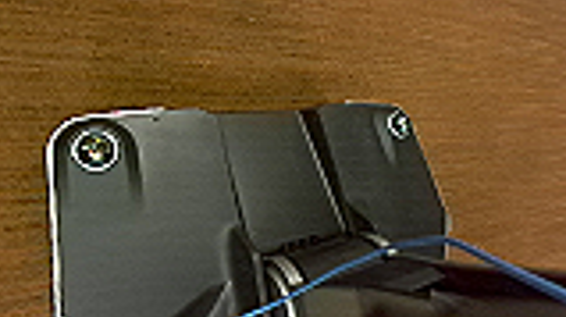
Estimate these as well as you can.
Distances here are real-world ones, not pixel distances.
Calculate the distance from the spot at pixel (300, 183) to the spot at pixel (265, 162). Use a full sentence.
The estimated distance from the spot at pixel (265, 162) to the spot at pixel (300, 183) is 73 mm.
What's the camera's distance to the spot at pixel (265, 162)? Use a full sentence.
The depth at the spot at pixel (265, 162) is 561 mm.
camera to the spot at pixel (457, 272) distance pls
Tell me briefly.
The spot at pixel (457, 272) sits 294 mm from the camera.
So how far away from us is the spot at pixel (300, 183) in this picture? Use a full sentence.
Measured from the camera, the spot at pixel (300, 183) is 568 mm away.
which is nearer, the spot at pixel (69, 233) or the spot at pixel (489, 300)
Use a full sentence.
Of the spot at pixel (489, 300) and the spot at pixel (69, 233), the one nearer the lens is the spot at pixel (489, 300).
